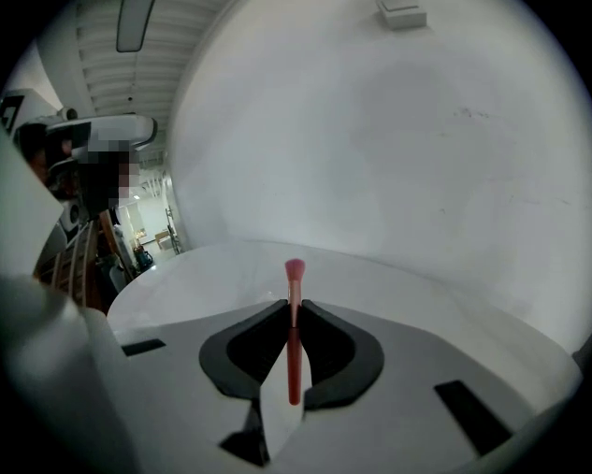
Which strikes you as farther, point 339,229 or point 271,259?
point 271,259

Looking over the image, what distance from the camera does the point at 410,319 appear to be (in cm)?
17.7

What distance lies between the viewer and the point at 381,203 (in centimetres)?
27.4

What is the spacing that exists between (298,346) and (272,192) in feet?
1.48

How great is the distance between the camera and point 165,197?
2.78m

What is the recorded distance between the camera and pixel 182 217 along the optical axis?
1.93 meters

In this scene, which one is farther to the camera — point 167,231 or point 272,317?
point 167,231

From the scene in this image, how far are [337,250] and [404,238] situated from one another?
180 mm

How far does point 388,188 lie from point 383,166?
45 millimetres

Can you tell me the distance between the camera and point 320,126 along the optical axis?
0.28 meters

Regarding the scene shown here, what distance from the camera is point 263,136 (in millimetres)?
401

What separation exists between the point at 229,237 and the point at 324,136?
2.571 feet

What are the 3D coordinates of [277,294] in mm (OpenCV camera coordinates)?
(-39, 121, 288)

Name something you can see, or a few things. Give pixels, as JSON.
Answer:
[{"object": "pink brush", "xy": [296, 271]}]

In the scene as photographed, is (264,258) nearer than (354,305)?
No

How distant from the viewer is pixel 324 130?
283 millimetres

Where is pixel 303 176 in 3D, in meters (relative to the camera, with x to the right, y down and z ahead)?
(0.021, -0.167, 0.371)

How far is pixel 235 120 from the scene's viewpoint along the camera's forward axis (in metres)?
0.46
